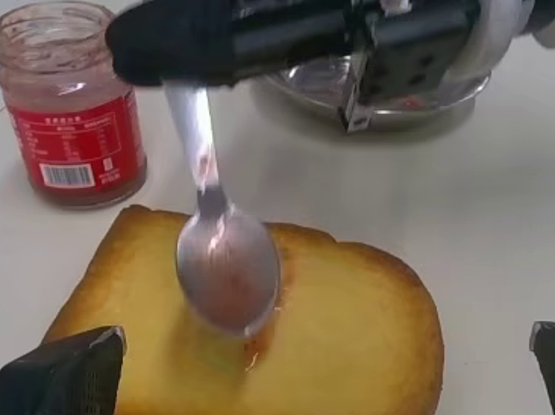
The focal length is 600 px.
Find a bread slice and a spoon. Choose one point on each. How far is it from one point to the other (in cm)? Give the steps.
Bread slice: at (329, 394), depth: about 19.2 cm
Spoon: at (228, 265), depth: about 15.9 cm
Offset across the image: about 4.9 cm
Depth offset = 19.2 - 15.9 = 3.3 cm
Distance = sqrt(offset across the image^2 + depth offset^2) = sqrt(4.9^2 + 3.3^2) = 5.9 cm
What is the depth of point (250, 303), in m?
0.162
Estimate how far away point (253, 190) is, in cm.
30.0
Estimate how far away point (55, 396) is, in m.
0.073
